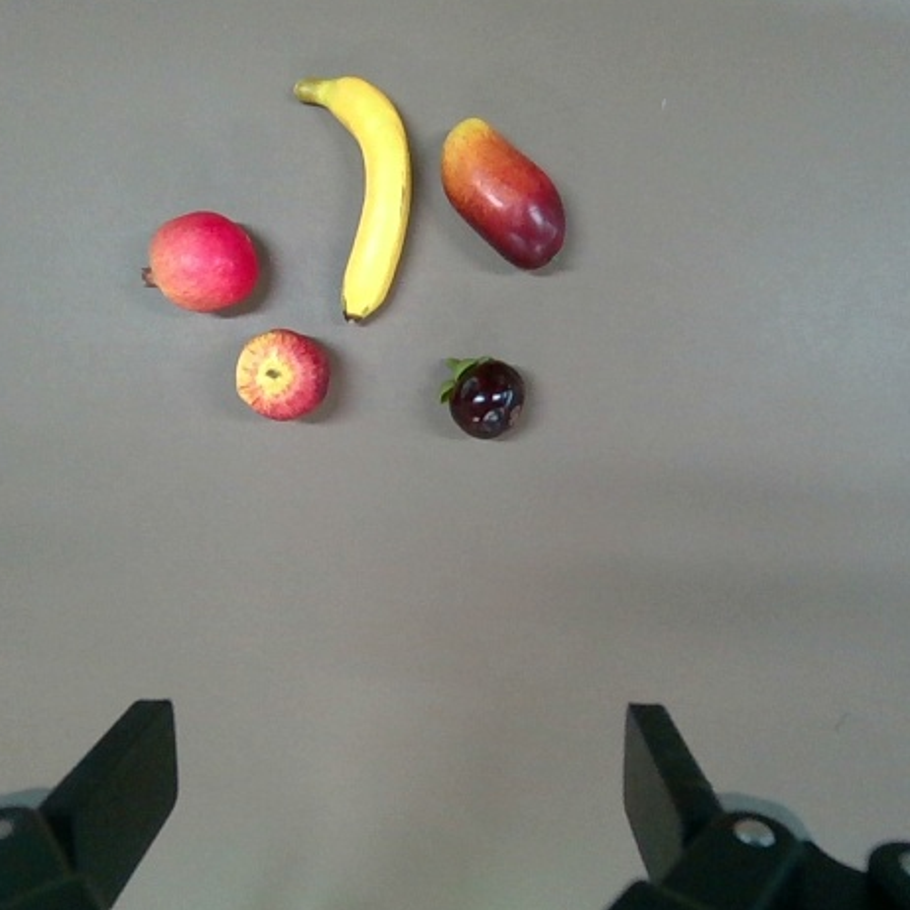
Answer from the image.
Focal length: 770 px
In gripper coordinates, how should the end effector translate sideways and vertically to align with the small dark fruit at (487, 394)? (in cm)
The gripper should go 3.9 centimetres right and 7.0 centimetres up.
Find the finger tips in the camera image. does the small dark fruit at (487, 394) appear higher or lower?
In the camera image, the small dark fruit at (487, 394) appears higher than the finger tips.
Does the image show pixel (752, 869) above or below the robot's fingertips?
Pixel (752, 869) appears below the robot's fingertips in the image.
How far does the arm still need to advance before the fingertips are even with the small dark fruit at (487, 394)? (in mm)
Approx. 416 millimetres.
